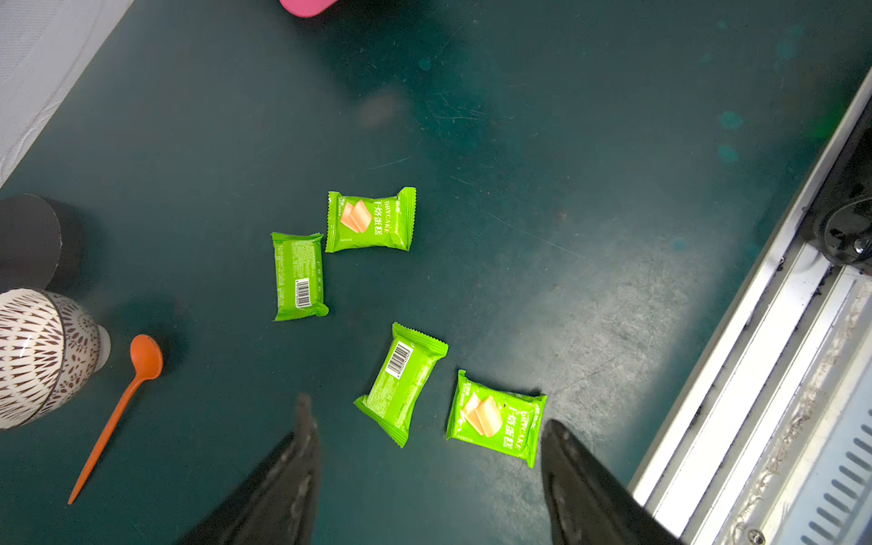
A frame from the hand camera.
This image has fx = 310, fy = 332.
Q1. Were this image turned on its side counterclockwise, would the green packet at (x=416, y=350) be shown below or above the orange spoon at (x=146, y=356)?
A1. above

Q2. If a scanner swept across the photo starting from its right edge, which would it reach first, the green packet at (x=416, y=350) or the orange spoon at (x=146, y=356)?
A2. the green packet

